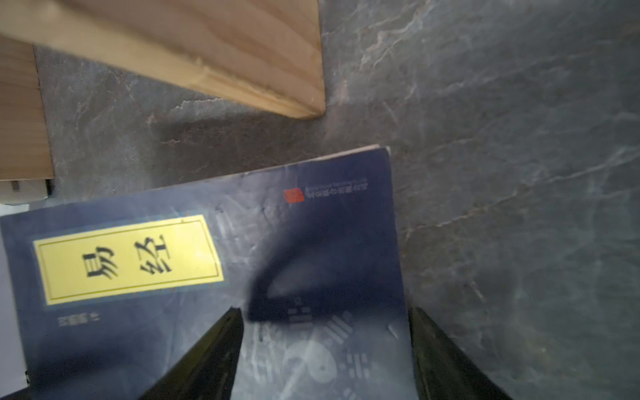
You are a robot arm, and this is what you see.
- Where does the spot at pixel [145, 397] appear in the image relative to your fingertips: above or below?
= below
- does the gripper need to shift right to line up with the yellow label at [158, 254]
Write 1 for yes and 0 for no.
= 0
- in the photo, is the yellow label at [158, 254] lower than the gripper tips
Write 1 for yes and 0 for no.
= 0
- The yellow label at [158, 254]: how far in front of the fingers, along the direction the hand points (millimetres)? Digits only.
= 17
